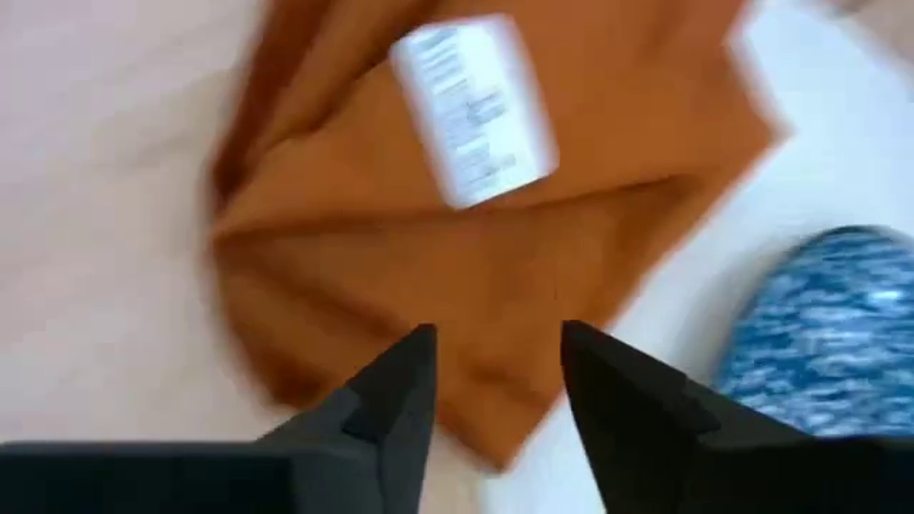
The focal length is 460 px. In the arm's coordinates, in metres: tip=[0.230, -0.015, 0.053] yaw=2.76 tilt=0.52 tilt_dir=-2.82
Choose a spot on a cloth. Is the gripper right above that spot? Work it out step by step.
Cloth: at (353, 261)
Where the gripper would land: (432, 315)
Offset right in the picture ≈ -0.025 m
Offset up in the picture ≈ 0.018 m
Picture right, in the arm's axes = (cos(yaw), sin(yaw)) = (cos(2.76), sin(2.76)) = (-0.928, 0.372)
Picture up, in the arm's axes = (-sin(yaw), cos(yaw)) = (-0.372, -0.928)
Move = offset right × picture right + offset up × picture up = -0.025 × (-0.928, 0.372) + 0.018 × (-0.372, -0.928) = (0.017, -0.026) m
Target = tip + move = (0.230, -0.015) + (0.017, -0.026) = (0.247, -0.041) m
Length of the move = √(0.017² + (-0.026)²) = 0.031 m
Lined up (within 0.02 m)? 0.031 ≥ 0.02, so no
